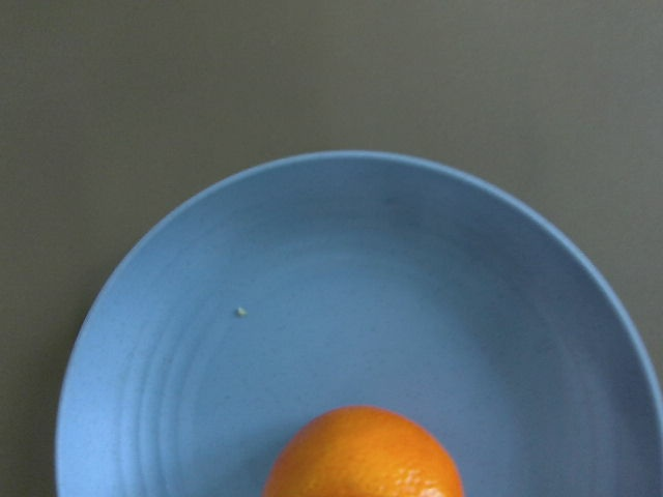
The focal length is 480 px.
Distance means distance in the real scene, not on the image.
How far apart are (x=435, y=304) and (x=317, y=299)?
4.9cm

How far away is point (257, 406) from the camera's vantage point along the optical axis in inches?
8.14

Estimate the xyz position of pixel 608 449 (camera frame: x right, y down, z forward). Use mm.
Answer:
(99, 73, 171)

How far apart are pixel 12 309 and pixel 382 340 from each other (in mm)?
180

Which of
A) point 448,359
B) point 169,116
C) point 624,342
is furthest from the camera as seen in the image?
point 169,116

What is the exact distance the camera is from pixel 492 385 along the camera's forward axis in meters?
0.189

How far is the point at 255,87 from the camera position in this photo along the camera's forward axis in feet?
0.721

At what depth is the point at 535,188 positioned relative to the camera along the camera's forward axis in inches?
7.81

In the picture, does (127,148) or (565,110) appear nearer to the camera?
(565,110)

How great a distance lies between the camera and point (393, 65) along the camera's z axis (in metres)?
0.211

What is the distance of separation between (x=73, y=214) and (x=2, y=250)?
0.137 ft

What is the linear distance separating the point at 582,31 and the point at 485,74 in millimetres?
42

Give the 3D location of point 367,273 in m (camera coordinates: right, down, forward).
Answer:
(0.014, 0.011, 0.200)

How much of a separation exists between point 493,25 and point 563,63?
0.033 metres

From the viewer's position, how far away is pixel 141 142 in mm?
227

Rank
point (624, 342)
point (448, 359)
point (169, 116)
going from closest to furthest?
point (624, 342) → point (448, 359) → point (169, 116)

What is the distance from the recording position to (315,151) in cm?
21.4

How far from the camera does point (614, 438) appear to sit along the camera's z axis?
17.0 centimetres

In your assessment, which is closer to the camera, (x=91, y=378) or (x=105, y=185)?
(x=91, y=378)

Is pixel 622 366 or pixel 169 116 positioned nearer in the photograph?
pixel 622 366

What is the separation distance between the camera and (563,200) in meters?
0.196

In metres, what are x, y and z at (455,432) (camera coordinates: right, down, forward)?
(0.049, 0.075, 0.193)

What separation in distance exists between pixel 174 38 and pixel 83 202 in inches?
3.53
